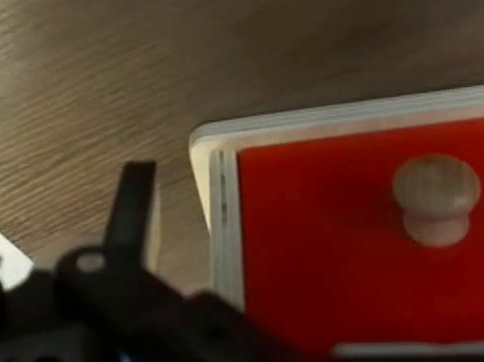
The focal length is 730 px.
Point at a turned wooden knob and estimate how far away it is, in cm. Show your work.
Position in the image: (433, 181)
Opposite edges: (436, 155), (436, 246)
Apparent span = 246 − 155 = 91 px
Real span ≈ 2.5 cm
Depth = focal length × real span ÷ apparent span = 730 × 2.5 ÷ 91 = 20.1 cm
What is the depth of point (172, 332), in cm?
8.9
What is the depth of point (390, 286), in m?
0.187
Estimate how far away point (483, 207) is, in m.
0.204
